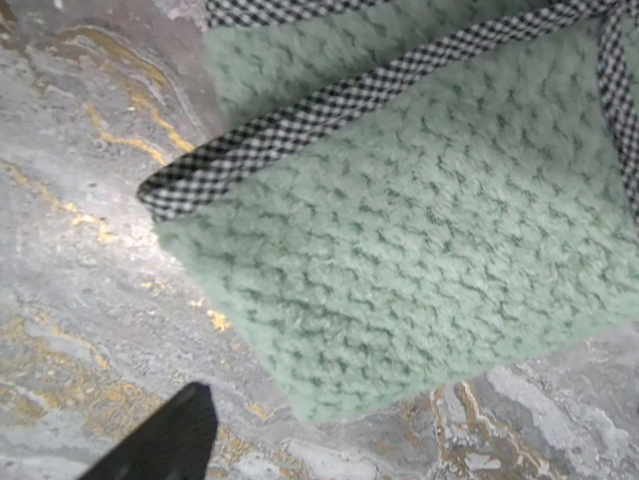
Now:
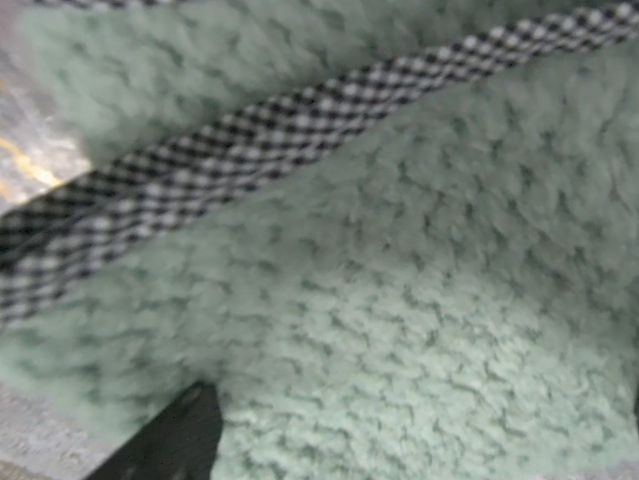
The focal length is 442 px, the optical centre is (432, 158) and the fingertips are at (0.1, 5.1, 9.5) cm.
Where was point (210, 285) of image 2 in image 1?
[303, 206]
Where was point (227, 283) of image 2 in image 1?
[313, 205]
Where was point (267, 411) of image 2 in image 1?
[335, 317]
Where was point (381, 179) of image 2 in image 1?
[410, 129]
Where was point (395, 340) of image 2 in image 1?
[422, 248]
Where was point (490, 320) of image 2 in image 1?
[486, 231]
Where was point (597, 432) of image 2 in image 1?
[567, 310]
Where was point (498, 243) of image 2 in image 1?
[487, 171]
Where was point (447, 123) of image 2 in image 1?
[449, 88]
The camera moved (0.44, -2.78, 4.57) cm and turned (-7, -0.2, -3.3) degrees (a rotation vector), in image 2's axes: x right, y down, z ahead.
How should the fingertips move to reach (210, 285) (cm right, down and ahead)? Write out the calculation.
In image 1: (303, 206)
Lens distortion: small
With the camera's turn undone = (303, 206) rotated by (7, 0.2, 3.3) degrees = (304, 144)
Disparity in y = 144 − 285 = -141 px
Pixels from centre = 144 − 158 = -14 px
Depth = (focal length × move down − pixels from centre × move ahead) ÷ disparity = (442 × (-2.78) − (-14) × 4.57) ÷ (-141) = (-1228.76 − (-63.98)) ÷ (-141) = -1164.78 ÷ (-141) = 8.3 cm
Right of the camera ≈ -4.2 cm
Down from the camera ≈ 2.2 cm
Offset = (right, down, depth) − fingertips = (-4.2, 2.2, 8.3) − (0.1, 5.1, 9.5) = (-4.3, -2.9, -1.2) cm
Would closing now pinch that exact spot? no
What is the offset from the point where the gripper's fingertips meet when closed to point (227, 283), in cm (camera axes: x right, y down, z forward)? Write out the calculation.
In image 1: (313, 205)
Lens distortion: small
With the camera's turn undone = (313, 205) rotated by (7, 0.2, 3.3) degrees = (314, 144)
Disparity in y = 144 − 283 = -139 px
Pixels from centre = 144 − 158 = -14 px
Depth = (focal length × move down − pixels from centre × move ahead) ÷ disparity = (442 × (-2.78) − (-14) × 4.57) ÷ (-139) = (-1228.76 − (-63.98)) ÷ (-139) = -1164.78 ÷ (-139) = 8.4 cm
Right of the camera ≈ -3.9 cm
Down from the camera ≈ 2.2 cm
Offset = (right, down, depth) − fingertips = (-3.9, 2.2, 8.4) − (0.1, 5.1, 9.5) = (-4.0, -2.9, -1.1) cm
Would closing now pinch that exact spot? no
